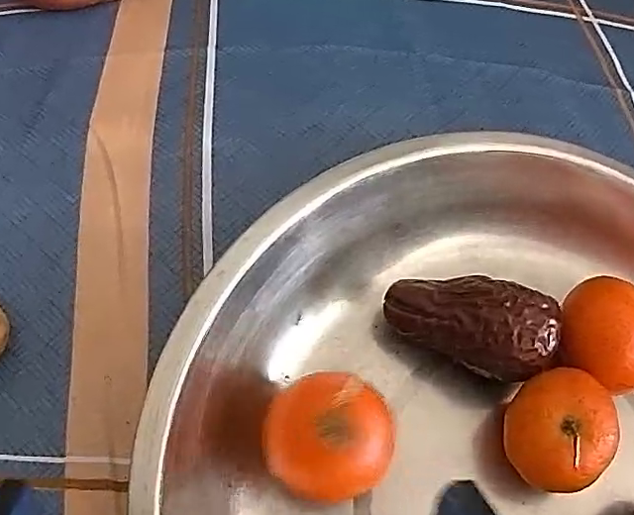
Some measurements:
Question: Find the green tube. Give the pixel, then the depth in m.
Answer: Not in the image

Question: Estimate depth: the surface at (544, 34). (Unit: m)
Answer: 0.279 m

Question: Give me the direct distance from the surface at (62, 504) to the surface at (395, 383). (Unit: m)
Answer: 0.110 m

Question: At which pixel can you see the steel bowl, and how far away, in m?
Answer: (435, 171), 0.195 m

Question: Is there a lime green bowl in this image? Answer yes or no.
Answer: No

